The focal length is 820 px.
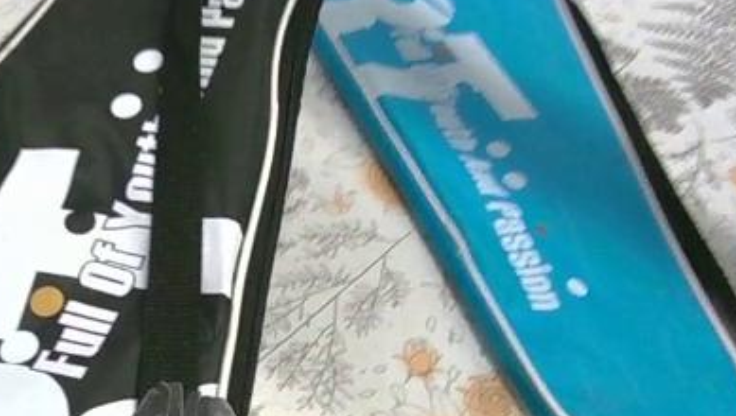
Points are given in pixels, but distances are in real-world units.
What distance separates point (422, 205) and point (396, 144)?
42 millimetres

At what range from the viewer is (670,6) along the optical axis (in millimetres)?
666

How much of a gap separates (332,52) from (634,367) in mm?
253

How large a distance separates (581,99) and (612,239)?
0.376 ft

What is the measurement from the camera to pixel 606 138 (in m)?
0.514

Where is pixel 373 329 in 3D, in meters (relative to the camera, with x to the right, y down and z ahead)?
(0.002, 0.059, 0.397)

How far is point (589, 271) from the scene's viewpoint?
43.6 centimetres

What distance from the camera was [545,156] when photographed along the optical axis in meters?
0.494

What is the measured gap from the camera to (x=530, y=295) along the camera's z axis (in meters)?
0.416

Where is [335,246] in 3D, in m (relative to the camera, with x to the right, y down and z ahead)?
(-0.018, 0.020, 0.428)

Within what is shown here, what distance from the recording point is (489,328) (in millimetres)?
403

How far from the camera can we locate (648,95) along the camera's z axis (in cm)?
58.2

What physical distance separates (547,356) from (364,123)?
0.174m

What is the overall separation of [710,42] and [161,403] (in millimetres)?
596

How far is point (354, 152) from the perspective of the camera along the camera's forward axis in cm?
48.0

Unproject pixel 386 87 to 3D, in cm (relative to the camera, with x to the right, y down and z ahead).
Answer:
(0.8, -7.0, 50.4)

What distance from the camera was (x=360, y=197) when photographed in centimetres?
45.7

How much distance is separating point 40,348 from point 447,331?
9.98 inches
